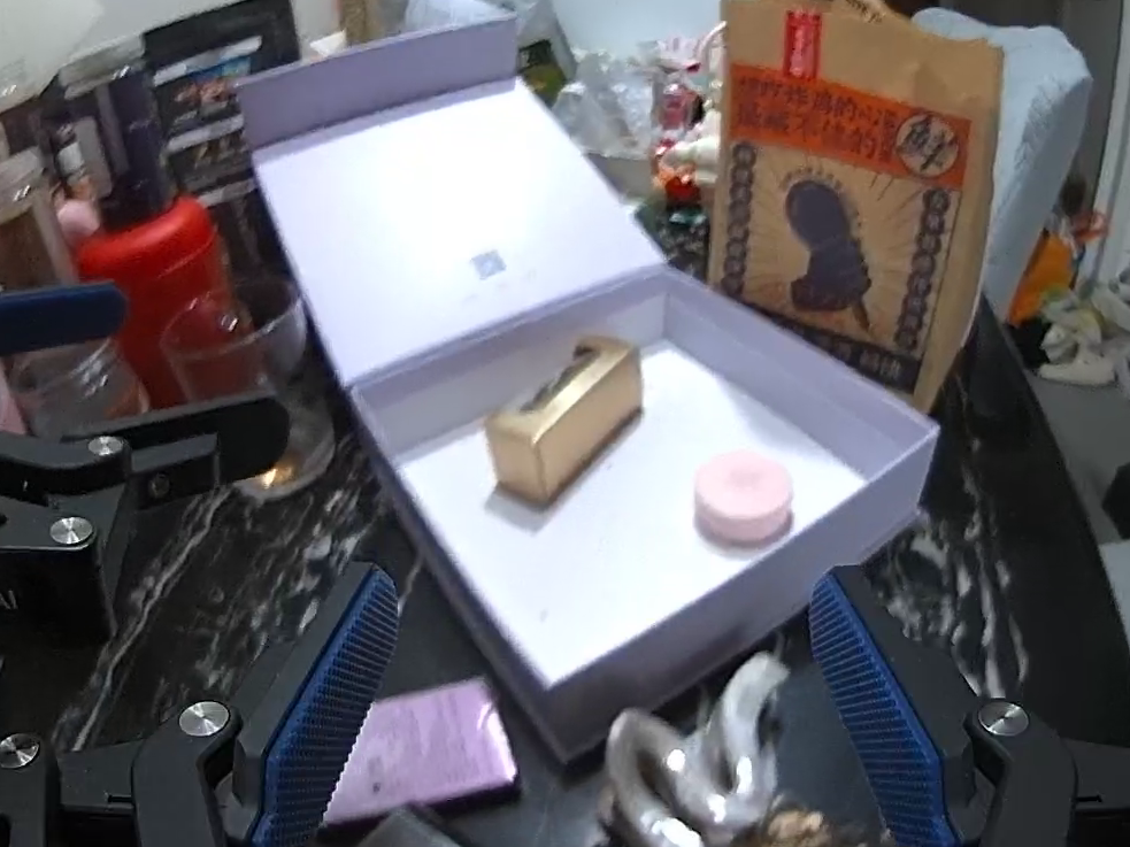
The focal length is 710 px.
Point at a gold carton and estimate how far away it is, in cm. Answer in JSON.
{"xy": [565, 429], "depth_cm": 36.4}
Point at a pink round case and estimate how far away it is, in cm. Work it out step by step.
Location: (743, 498)
Edges: (693, 499), (793, 499)
Size in the image = 793 − 693 = 100 px
Actual size ≈ 4.9 cm
Distance from the camera = focal length × actual size / size in the image = 710 × 4.9 / 100 = 34.8 cm
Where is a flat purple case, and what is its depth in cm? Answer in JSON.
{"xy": [424, 754], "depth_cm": 24.2}
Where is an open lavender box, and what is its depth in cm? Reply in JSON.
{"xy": [896, 507], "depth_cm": 32.0}
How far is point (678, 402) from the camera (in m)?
0.435
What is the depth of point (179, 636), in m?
0.304
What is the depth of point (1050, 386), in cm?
156.6
